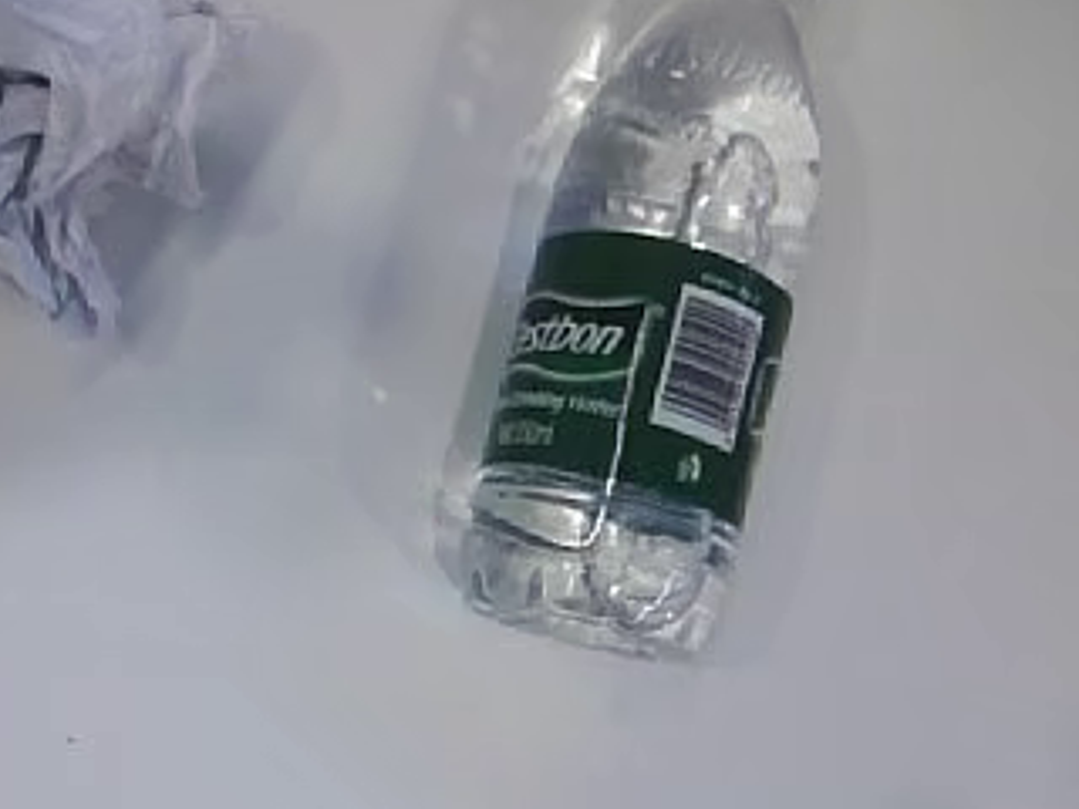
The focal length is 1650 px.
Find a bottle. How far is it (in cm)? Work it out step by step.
Location: (591, 537)
Edge pixels: (544, 230), (790, 291)
Size in pixels = sqrt((790 - 544)**2 + (291 - 230)**2) = 253 px
True size ~ 5.5 cm
Distance from the camera = focal length * true size / size in pixels = 1650 * 5.5 / 253 = 35.9 cm
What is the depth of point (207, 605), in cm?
37.1
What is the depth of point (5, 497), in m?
0.359
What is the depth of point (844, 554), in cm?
42.3
